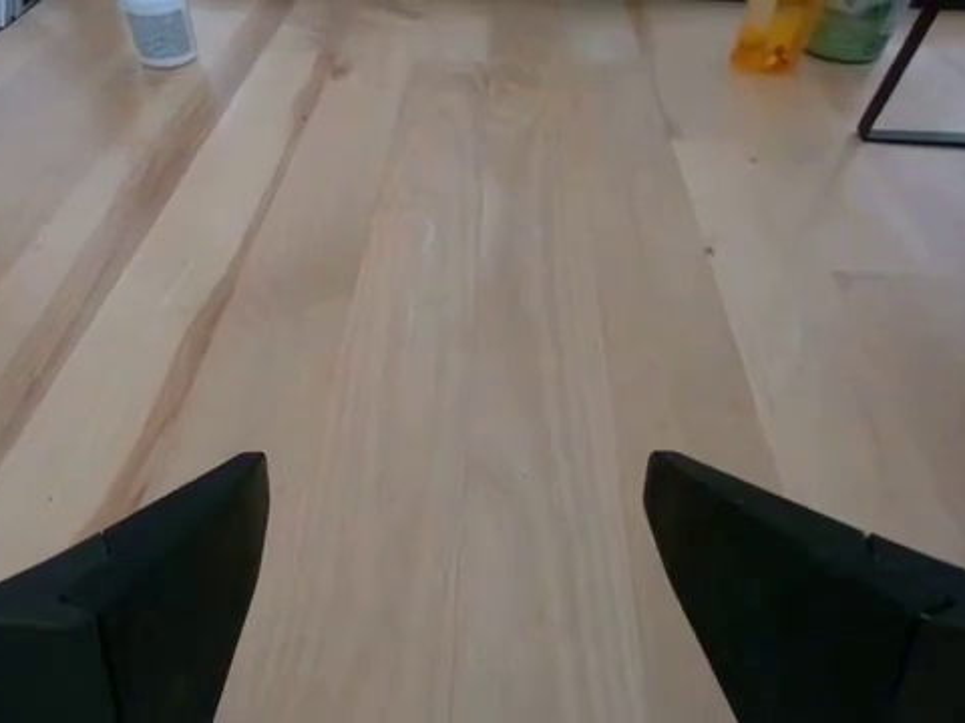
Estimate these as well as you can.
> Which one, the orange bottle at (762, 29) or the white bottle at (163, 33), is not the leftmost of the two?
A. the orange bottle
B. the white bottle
A.
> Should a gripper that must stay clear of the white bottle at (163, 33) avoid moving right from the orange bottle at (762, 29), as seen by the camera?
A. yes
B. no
B.
